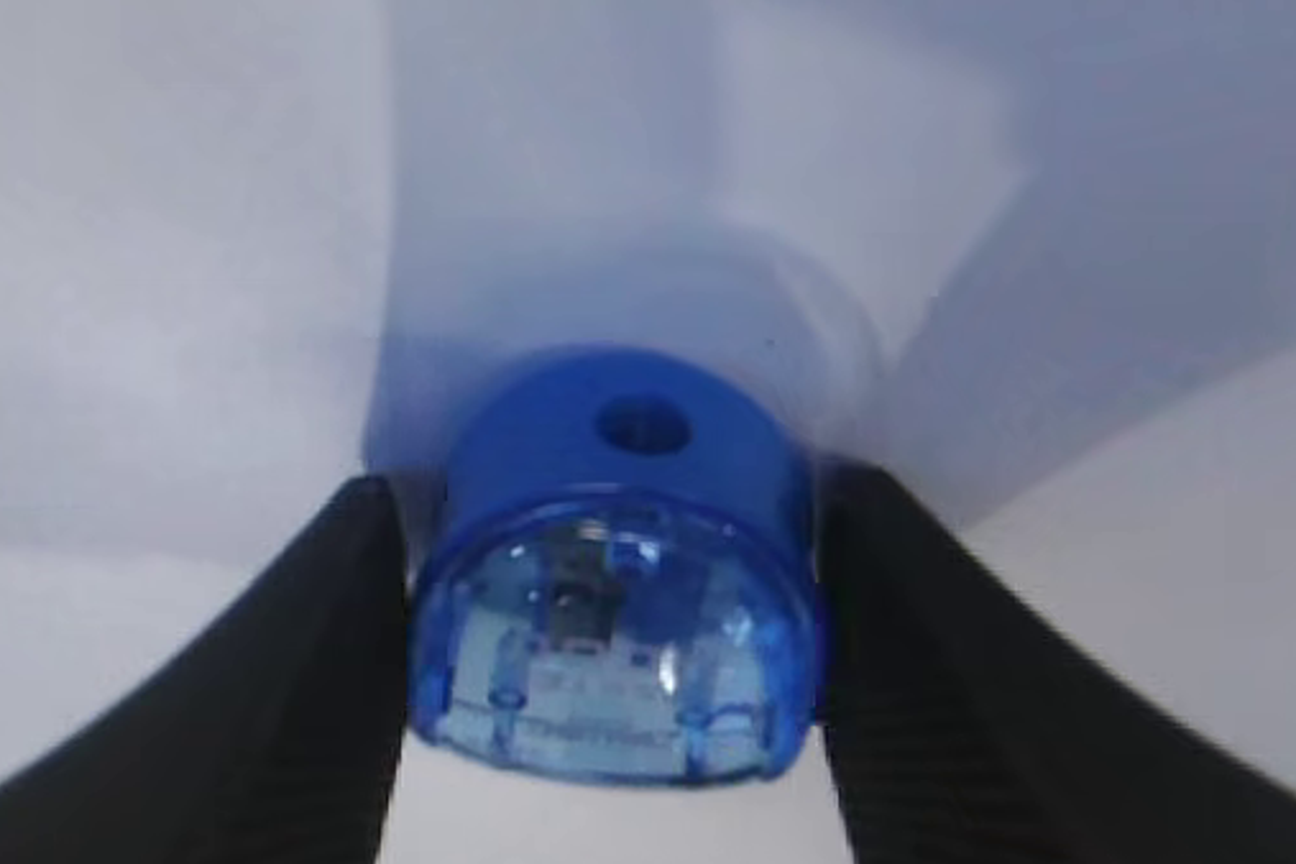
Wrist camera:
Operator: Point to the blue pencil sharpener, then give the depth in cm.
Robot: (617, 589), 10.2 centimeters
